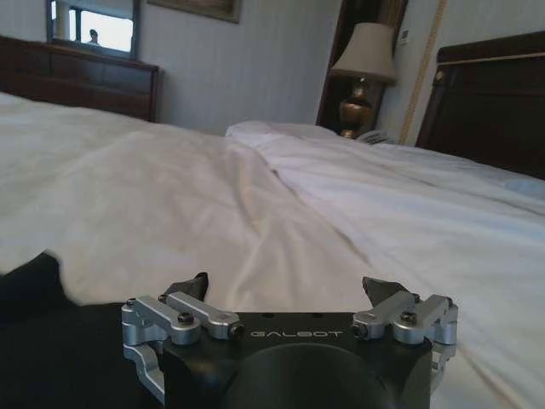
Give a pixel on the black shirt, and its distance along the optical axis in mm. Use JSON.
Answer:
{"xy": [34, 276], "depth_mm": 225}

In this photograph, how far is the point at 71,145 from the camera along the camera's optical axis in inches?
25.47

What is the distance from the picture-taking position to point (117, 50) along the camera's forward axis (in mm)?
2852

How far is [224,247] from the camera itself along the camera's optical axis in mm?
380

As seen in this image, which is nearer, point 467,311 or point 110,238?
point 467,311

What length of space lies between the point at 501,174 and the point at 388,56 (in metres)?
1.21

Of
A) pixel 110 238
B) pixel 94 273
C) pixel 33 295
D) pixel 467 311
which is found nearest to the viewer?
pixel 33 295

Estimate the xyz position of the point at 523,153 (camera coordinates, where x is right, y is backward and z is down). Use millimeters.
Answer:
(976, -1267, -204)

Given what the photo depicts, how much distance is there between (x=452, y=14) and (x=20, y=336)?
2.18 metres

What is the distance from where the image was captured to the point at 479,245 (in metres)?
0.30

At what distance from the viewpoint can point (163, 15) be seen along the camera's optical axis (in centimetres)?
285.5

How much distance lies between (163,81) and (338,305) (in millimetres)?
3158

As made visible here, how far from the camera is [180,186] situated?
0.53 m

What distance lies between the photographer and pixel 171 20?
2.88m

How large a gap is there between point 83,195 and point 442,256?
42.3 cm

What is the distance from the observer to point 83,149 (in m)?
0.63

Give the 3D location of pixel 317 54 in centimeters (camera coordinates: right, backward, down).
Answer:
(47.4, -323.0, -148.5)

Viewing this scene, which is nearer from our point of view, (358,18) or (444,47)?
(444,47)
